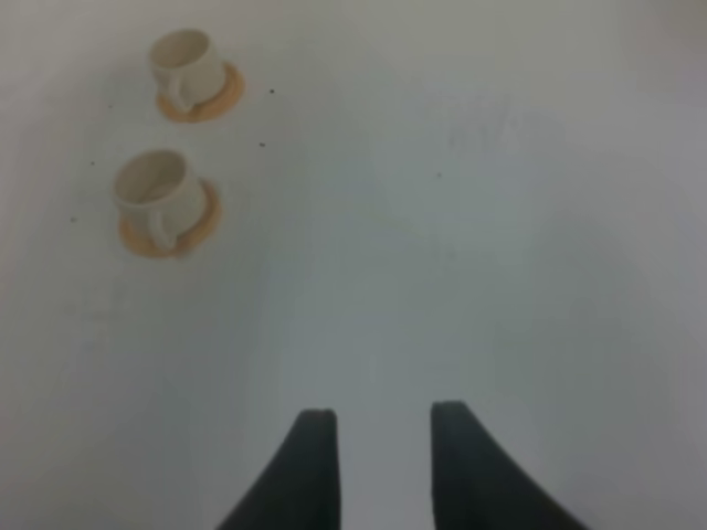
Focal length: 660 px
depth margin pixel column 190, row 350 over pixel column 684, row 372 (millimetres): 51
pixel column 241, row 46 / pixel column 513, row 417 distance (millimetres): 365
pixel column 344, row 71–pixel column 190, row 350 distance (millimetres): 244
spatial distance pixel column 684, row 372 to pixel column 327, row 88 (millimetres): 301
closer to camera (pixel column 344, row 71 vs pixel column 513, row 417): pixel column 513, row 417
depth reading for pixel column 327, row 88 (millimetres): 483
